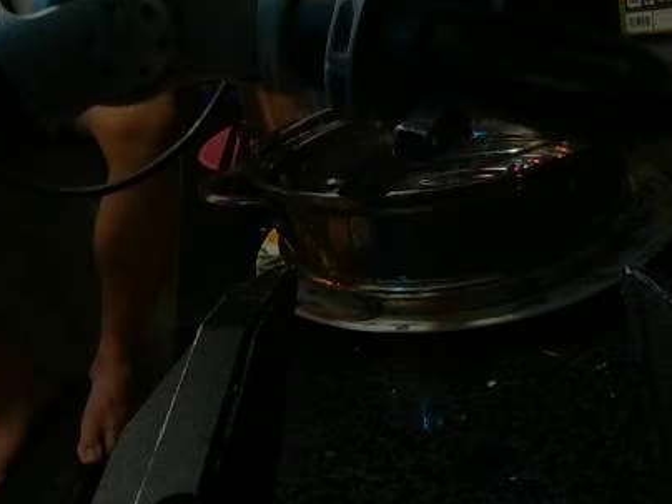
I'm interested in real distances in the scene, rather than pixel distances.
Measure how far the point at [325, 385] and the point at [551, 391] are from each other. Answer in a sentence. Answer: Between the point at [325, 385] and the point at [551, 391], the distance is 76 millimetres.
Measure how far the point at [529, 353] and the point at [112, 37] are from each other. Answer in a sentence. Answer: Between the point at [529, 353] and the point at [112, 37], the distance is 171 millimetres.
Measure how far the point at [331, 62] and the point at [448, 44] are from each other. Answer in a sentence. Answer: Between the point at [331, 62] and the point at [448, 44], the distance is 37 millimetres.
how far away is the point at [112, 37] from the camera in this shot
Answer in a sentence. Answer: The point at [112, 37] lies at roughly 221 millimetres from the camera.
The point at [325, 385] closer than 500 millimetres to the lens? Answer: Yes.
